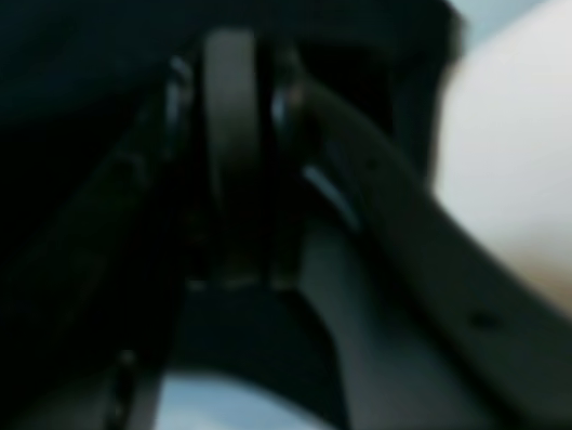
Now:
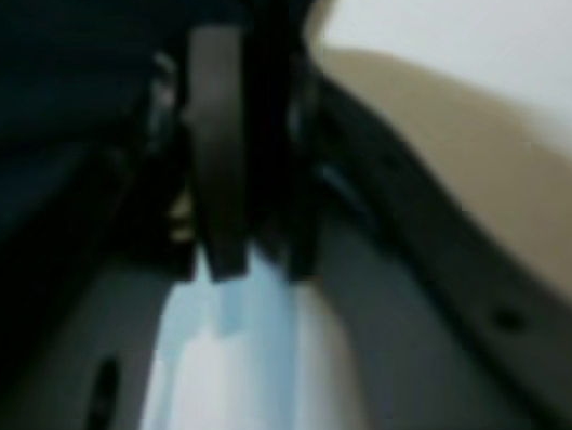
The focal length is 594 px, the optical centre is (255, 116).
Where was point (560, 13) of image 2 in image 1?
[546, 138]
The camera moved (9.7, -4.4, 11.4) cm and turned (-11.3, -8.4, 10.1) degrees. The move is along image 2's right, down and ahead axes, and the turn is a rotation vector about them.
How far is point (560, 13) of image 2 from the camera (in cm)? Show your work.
In image 1: (546, 138)
Lens distortion: small
Corrected for the turn = (546, 138) rotated by (11.3, 8.4, -10.1) degrees = (659, -49)
Shift in x = 659 - 560 = 99 px
Pixels from centre = 659 - 255 = 404 px
Depth = (focal length · move right - pixels from centre · move ahead) / shift = (594 · 9.7 - 404 · 11.4) / 99 = (5761.8 - 4605.6) / 99 = 1156.2 / 99 = 11.7 cm
